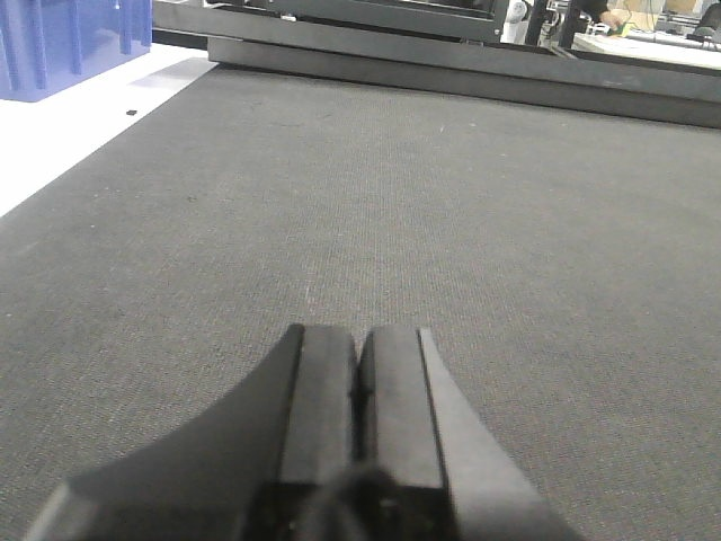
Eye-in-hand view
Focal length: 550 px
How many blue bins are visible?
One blue bin
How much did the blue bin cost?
The photo can't tell me what the blue bin cost.
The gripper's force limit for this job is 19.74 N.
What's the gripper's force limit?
The gripper's force limit is 19.74 N.
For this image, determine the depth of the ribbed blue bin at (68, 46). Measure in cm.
~77.1 cm
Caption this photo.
Gripper over a mostly bare grey surface
